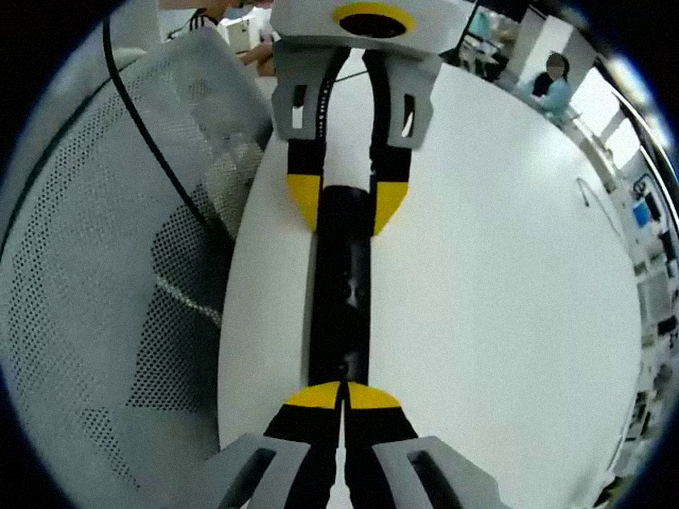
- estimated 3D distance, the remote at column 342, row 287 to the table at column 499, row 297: 14.0 centimetres.
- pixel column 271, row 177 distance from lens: 17.8 centimetres.
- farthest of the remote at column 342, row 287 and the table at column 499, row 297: The table.
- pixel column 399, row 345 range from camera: 14.4 centimetres.
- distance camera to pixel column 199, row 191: 17.0 centimetres.
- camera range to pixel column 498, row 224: 18.5 centimetres.
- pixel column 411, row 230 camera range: 17.2 centimetres.
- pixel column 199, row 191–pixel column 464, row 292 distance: 24.7 centimetres.
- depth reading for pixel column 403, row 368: 13.9 centimetres.
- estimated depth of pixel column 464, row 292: 15.9 centimetres.
